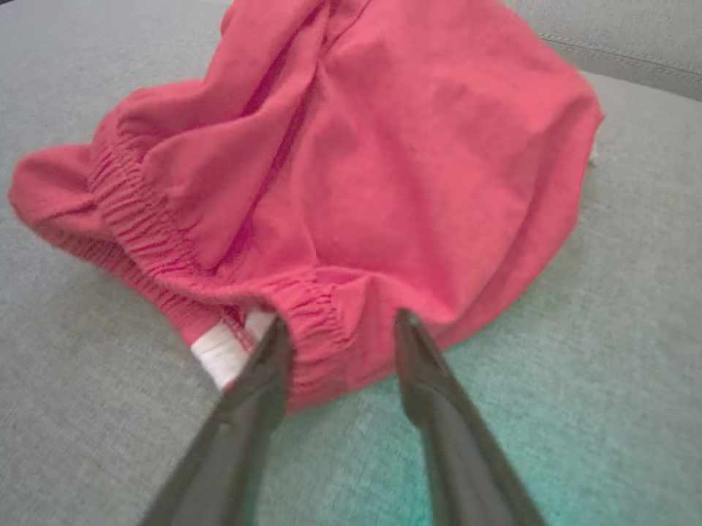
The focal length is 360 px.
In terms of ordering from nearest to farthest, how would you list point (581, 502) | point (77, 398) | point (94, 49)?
point (581, 502) < point (77, 398) < point (94, 49)

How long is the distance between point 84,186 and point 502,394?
0.510 ft

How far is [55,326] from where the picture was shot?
133mm

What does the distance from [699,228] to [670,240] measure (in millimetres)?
19

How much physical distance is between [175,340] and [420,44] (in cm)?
13.5

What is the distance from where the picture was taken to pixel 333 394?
11.0cm

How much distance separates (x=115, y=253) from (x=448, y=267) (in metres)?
0.116

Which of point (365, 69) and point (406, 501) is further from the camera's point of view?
point (365, 69)

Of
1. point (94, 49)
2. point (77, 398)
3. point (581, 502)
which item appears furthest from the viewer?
point (94, 49)

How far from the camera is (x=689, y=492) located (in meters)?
0.097

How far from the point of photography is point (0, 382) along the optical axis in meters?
0.122

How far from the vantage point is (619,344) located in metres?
0.123

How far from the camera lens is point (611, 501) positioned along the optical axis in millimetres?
96

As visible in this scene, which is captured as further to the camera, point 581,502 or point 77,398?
point 77,398

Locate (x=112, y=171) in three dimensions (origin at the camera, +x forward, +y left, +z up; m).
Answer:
(0.113, 0.076, 0.029)

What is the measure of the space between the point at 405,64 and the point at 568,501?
5.63 inches

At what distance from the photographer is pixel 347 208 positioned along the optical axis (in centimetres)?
12.2

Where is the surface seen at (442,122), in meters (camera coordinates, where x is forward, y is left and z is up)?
(0.122, -0.030, 0.046)

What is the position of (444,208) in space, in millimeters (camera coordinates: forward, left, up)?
(118, -30, 17)

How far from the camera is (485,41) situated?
136 mm

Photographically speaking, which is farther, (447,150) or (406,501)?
(447,150)

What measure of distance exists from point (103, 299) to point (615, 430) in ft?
0.613

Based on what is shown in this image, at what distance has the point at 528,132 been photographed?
121mm
